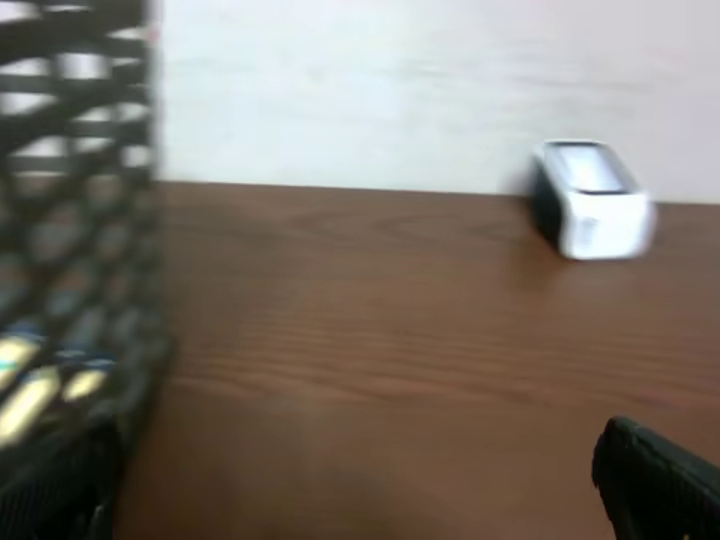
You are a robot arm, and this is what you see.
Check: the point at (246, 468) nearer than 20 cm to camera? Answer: no
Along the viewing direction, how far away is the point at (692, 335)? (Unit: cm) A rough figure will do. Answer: roughly 40 cm
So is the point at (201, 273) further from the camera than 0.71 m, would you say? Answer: no
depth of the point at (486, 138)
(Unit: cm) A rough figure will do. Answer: roughly 59 cm
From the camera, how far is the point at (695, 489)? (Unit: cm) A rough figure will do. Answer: roughly 7 cm
